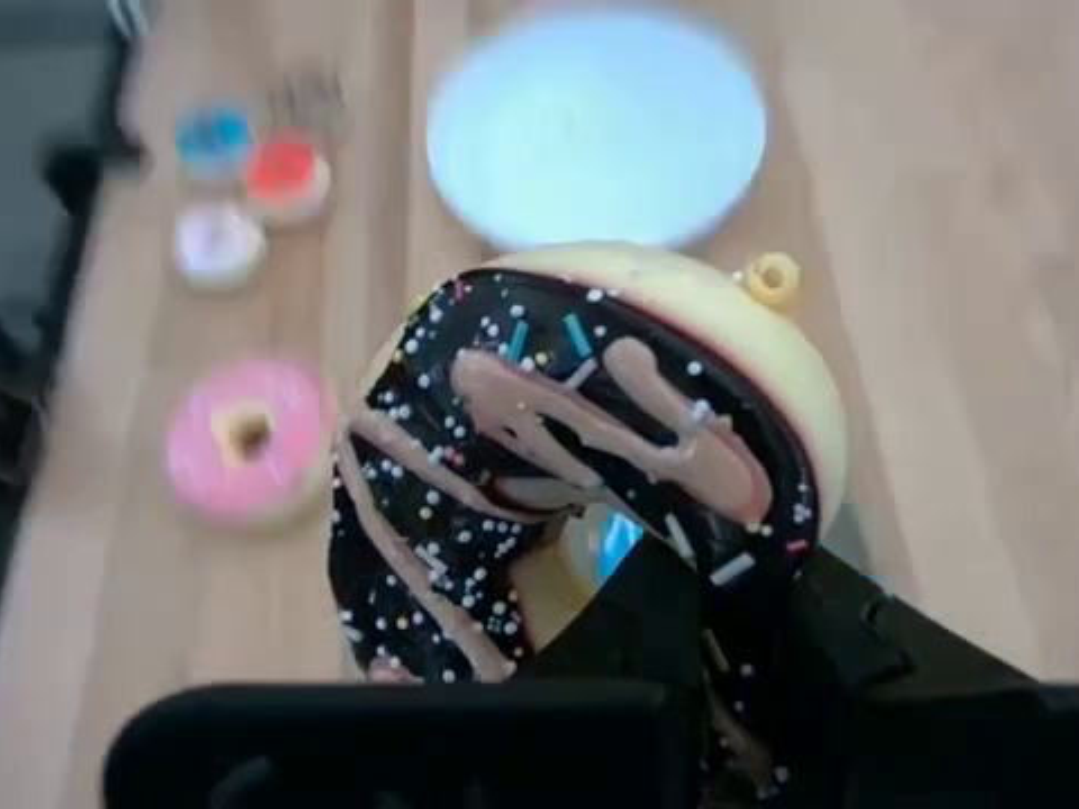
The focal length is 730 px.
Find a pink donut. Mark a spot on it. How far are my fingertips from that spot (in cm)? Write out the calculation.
Where the fingertips would meet: at (716, 532), depth ≈ 10.9 cm
Pink donut: at (250, 430), depth ≈ 33.7 cm
Forward = object depth - fingertip depth = 33.7 - 10.9 = 22.8 cm
Right of the fingertips ≈ -19.4 cm
Down from the fingertips ≈ -0.8 cm
Distance = √(forward² + right² + down²) = √(22.8² + (-19.4)² + (-0.8)²) = 29.9 cm
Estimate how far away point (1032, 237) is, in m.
0.397
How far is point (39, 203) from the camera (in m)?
0.424
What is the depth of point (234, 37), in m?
0.473
